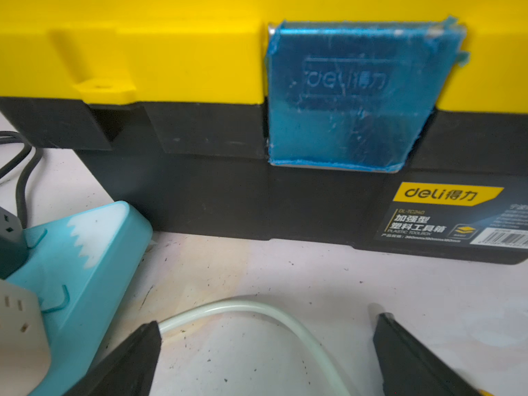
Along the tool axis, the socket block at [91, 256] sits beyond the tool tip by 55 mm.
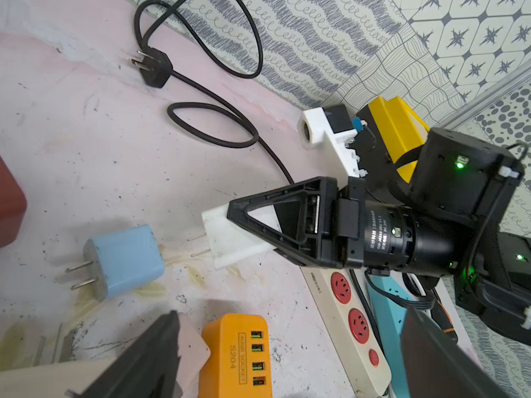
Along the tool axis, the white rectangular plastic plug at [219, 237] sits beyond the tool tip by 114 mm.
